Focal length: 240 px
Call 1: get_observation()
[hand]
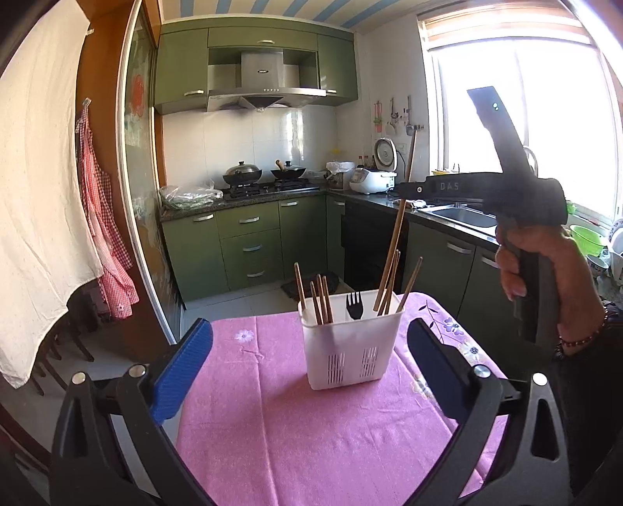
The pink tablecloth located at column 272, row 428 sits 29 cm from the camera.
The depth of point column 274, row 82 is 159 cm.
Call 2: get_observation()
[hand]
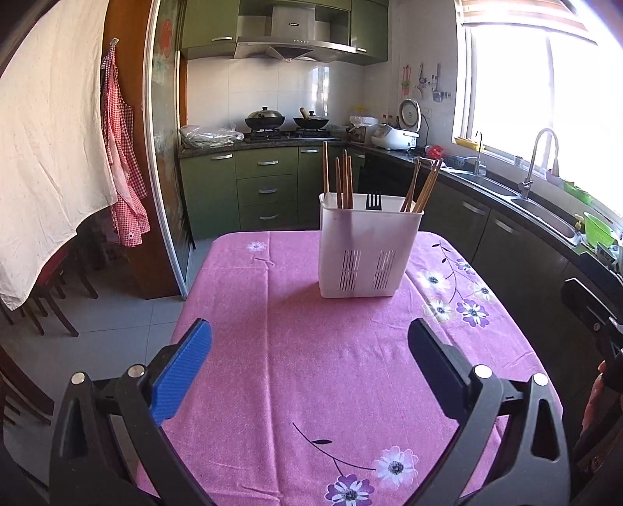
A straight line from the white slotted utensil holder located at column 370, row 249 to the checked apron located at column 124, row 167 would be 110 cm long.
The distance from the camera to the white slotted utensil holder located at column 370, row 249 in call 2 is 33 cm.
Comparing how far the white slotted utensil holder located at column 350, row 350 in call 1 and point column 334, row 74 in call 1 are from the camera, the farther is point column 334, row 74 in call 1.
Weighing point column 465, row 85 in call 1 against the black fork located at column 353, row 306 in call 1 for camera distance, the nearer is the black fork located at column 353, row 306 in call 1.
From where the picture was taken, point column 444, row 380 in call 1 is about 8 cm away.
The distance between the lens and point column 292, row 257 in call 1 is 197 cm.
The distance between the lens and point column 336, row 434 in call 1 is 28 cm.
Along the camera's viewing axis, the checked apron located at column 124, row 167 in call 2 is 79 cm out.
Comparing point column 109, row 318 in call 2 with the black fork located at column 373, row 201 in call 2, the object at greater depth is point column 109, row 318 in call 2.
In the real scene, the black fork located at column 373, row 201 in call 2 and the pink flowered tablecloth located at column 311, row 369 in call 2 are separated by 25 cm, point to point.
